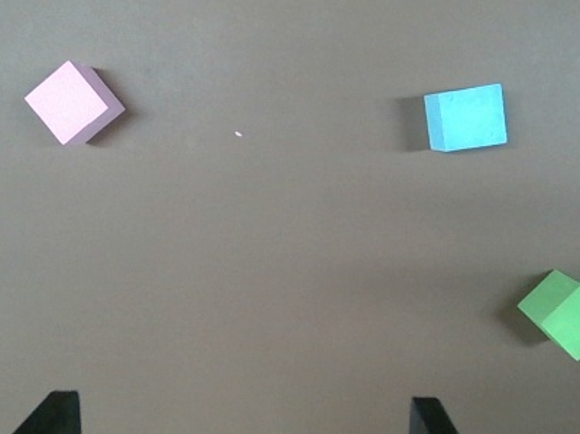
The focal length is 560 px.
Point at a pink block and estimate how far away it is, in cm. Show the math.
Location: (71, 101)
Edge pixels: (50, 74), (97, 131)
Apparent size = √((97 - 50)² + (131 - 74)²) = 74 px
True size ≈ 7.1 cm
Distance from the camera = focal length × true size / apparent size = 560 × 7.1 / 74 = 53.7 cm
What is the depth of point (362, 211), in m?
0.63
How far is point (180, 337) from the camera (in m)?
0.66
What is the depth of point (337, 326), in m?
0.65
